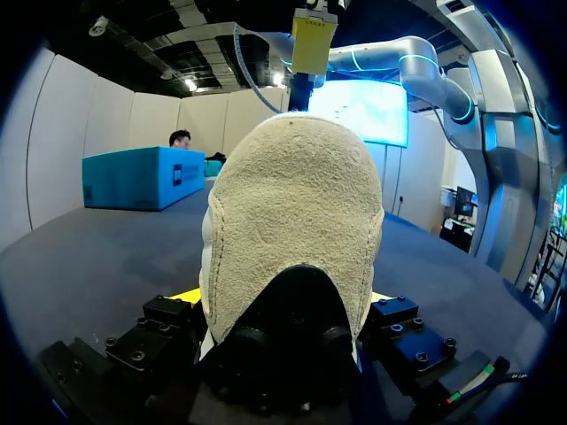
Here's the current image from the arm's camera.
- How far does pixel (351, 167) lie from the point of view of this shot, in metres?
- Estimated at 0.07 metres.
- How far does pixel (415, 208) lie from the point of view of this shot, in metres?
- Estimated at 2.17 metres.
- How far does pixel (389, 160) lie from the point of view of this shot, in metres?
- Estimated at 2.07 metres.
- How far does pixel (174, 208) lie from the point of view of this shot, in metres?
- Estimated at 0.38 metres.
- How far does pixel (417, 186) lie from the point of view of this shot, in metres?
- Estimated at 2.09 metres.
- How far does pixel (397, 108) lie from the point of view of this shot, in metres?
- Estimated at 1.23 metres.
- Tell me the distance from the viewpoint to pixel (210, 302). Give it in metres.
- That's 0.06 metres.
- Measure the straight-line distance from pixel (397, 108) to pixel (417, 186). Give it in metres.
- Roughly 1.33 metres.
